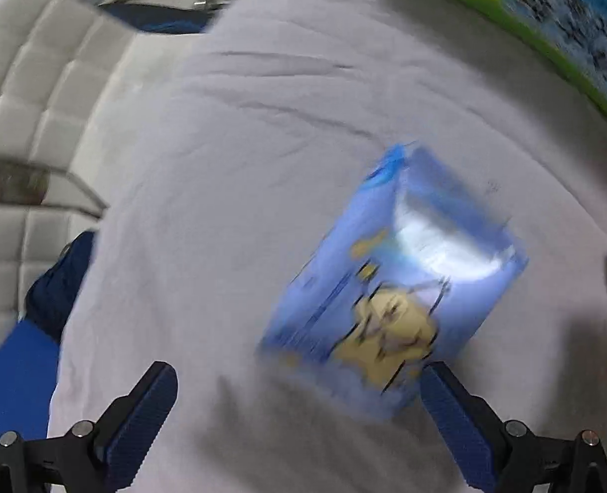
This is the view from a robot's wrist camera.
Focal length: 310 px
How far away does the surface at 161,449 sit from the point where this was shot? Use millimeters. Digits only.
160
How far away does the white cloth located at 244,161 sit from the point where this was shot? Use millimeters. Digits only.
142
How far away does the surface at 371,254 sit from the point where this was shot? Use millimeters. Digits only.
100
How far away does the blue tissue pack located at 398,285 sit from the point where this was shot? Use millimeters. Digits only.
99
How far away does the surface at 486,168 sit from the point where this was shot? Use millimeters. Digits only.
119
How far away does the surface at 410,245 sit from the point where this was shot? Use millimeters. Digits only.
97
